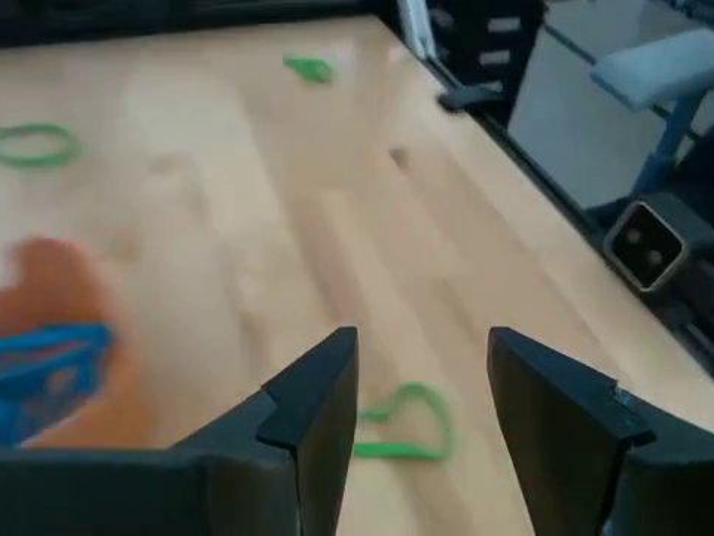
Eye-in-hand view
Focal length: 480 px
Operator: Distance of the orange basket at (55, 295) from the lens?
Robot: 228 mm
Operator: What's the sideways correction so the jaws line up with the orange basket at (55, 295)?
Robot: 166 mm to the left
